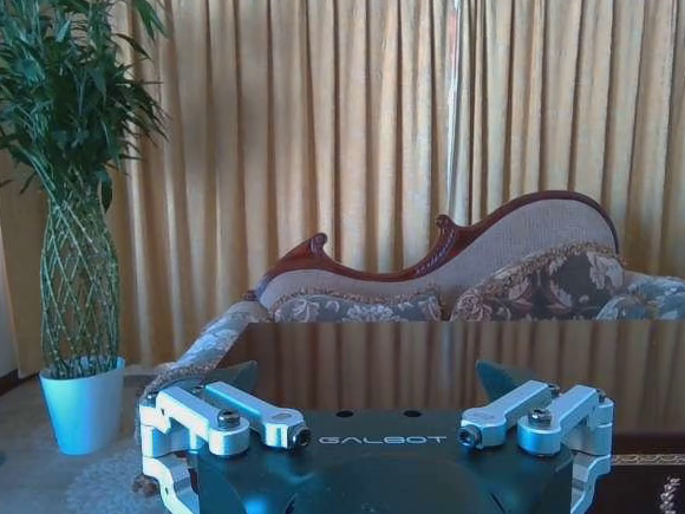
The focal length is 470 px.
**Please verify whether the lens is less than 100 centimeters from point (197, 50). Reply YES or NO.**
NO

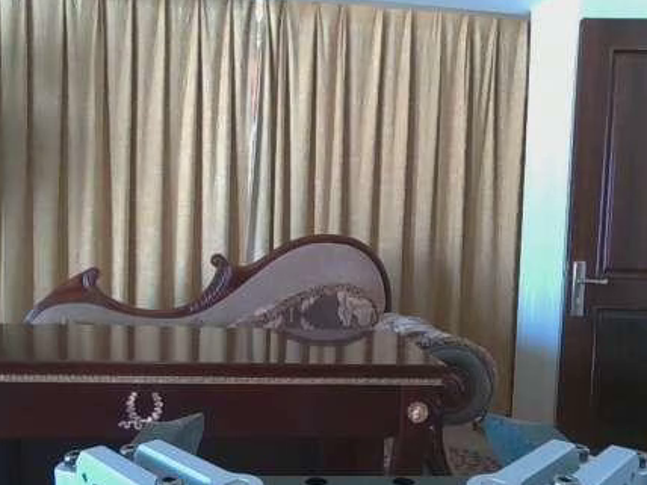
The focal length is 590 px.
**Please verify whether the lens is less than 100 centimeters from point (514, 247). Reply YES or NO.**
NO

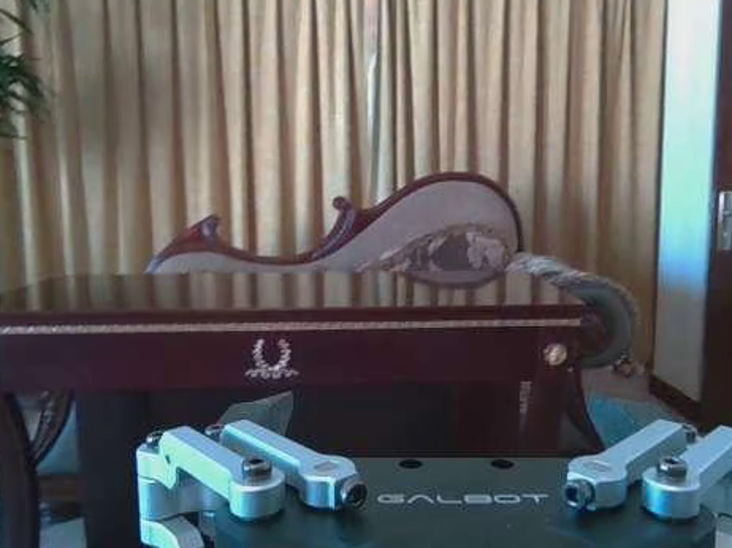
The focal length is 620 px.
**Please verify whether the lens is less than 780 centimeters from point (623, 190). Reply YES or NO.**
YES

